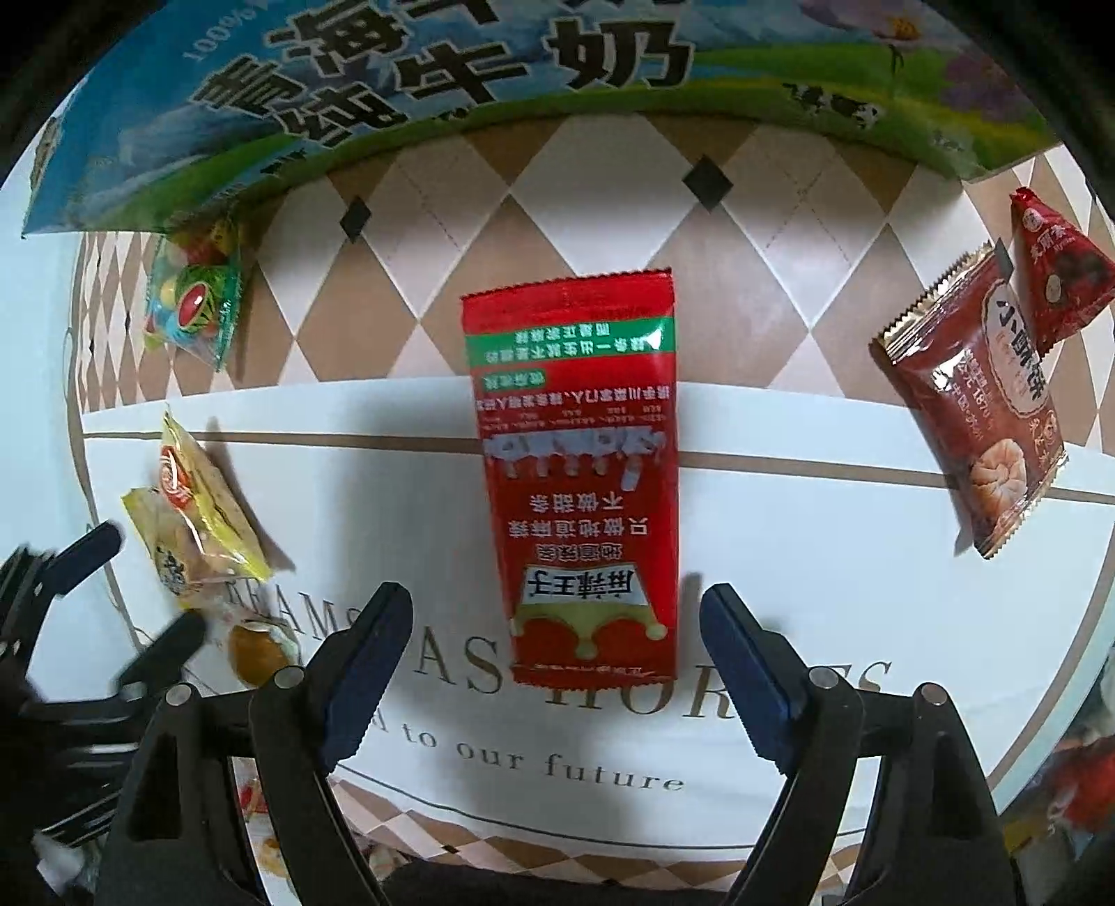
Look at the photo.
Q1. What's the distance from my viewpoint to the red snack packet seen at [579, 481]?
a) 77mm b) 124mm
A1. b

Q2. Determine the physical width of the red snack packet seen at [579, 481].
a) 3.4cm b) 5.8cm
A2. b

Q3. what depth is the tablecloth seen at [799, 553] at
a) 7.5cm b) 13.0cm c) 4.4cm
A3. b

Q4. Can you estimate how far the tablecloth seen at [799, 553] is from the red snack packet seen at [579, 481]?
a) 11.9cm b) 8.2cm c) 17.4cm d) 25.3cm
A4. b

